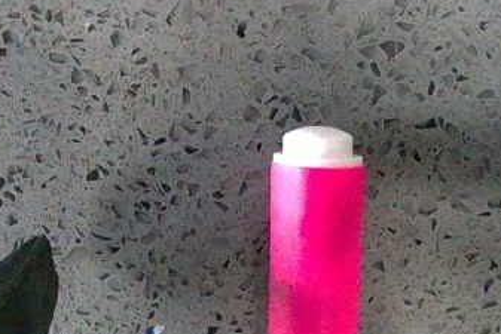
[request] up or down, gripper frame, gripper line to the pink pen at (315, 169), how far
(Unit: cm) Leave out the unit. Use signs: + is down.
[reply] -1.8
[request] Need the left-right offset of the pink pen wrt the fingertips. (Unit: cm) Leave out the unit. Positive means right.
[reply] 0.4
